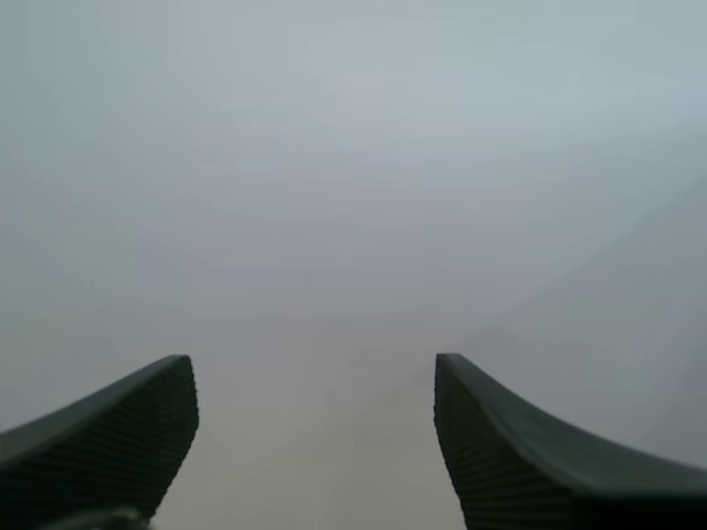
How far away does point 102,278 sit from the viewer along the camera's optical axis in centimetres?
46.9

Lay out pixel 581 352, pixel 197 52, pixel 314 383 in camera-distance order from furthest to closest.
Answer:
1. pixel 581 352
2. pixel 314 383
3. pixel 197 52

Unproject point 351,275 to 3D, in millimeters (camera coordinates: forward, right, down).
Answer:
(513, -11, 14)

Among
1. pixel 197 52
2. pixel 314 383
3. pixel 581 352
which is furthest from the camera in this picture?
pixel 581 352

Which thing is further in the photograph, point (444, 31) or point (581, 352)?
point (581, 352)

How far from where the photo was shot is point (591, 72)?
20.74 inches

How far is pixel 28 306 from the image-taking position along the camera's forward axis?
18.23 inches

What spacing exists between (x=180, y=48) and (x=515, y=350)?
535 mm

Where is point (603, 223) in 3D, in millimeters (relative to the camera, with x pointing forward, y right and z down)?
(559, 317, -53)

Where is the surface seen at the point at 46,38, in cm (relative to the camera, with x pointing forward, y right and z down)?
(43.1, -31.8, -22.9)

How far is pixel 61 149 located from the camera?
0.44m

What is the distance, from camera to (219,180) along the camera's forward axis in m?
0.47

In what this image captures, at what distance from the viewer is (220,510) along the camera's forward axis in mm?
540

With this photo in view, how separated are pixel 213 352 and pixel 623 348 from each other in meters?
0.55

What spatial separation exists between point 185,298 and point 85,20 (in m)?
0.30

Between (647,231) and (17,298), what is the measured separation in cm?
76.9

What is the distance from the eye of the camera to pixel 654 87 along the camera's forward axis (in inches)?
21.37

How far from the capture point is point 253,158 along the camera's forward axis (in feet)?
1.56

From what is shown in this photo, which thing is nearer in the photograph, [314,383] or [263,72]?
[263,72]

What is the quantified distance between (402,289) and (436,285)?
44mm

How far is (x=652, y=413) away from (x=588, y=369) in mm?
136

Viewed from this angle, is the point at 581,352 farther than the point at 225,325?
Yes

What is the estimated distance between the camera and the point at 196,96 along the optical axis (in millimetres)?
459
